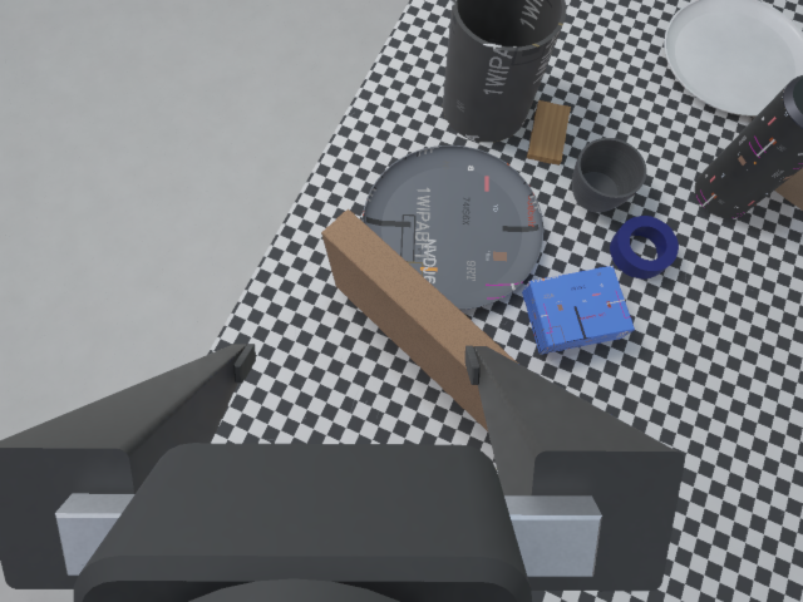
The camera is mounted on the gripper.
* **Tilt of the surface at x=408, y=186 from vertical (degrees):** 88
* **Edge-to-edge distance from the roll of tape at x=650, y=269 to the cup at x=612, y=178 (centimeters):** 1.5
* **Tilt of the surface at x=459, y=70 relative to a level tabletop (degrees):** 89
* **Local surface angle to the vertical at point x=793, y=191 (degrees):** 0
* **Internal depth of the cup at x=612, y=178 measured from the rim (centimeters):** 4.0
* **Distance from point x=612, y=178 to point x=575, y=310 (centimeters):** 15.0
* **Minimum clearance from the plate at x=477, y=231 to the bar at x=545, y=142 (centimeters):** 2.5
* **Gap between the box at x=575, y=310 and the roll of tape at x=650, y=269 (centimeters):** 1.9
